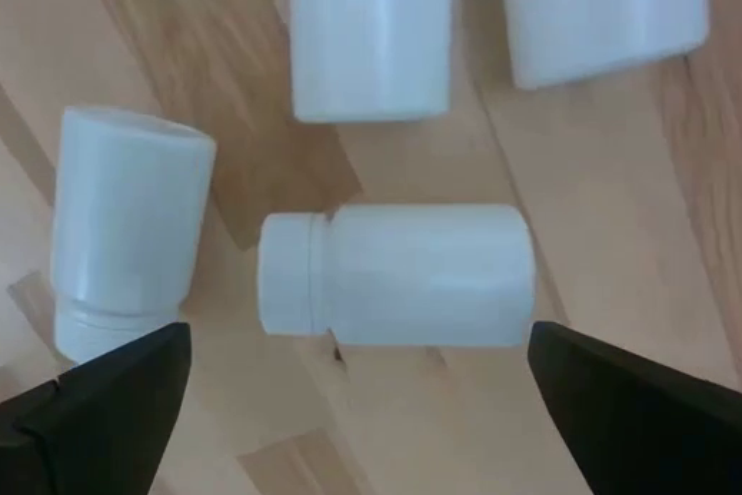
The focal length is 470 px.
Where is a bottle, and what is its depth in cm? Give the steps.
Location: (391, 273)
Edges: (258, 275), (533, 275)
Size in the image = 533 - 258 = 275 px
True size ≈ 6.9 cm
Depth = focal length · true size / size in the image = 470 · 6.9 / 275 = 11.8 cm
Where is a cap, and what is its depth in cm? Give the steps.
Location: (292, 314)
Edges: (292, 213), (292, 335)
Size in the image = 335 - 213 = 122 px
True size ≈ 3.4 cm
Depth = focal length · true size / size in the image = 470 · 3.4 / 122 = 13.1 cm
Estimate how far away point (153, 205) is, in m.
0.121
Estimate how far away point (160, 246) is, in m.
0.126
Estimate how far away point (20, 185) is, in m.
0.157
